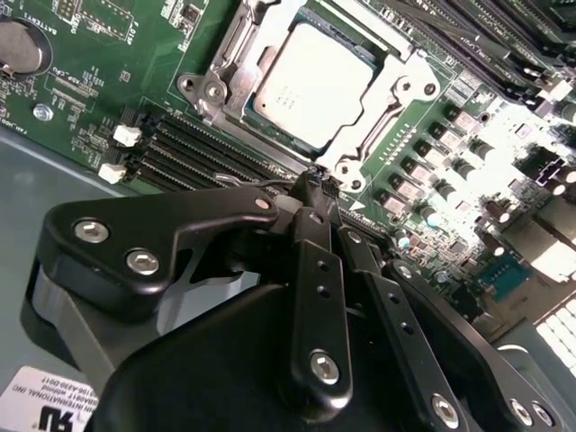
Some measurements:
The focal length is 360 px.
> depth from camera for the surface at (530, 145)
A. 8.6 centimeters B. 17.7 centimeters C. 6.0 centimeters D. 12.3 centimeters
B. 17.7 centimeters
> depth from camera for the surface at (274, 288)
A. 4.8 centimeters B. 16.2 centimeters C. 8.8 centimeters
C. 8.8 centimeters
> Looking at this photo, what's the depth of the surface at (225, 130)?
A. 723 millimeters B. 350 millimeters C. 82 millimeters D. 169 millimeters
D. 169 millimeters
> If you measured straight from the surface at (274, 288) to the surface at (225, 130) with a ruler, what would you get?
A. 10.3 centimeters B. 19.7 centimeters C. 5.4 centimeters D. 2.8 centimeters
A. 10.3 centimeters
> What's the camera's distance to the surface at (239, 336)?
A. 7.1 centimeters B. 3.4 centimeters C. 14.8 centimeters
A. 7.1 centimeters
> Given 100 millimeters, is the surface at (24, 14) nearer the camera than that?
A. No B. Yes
A. No
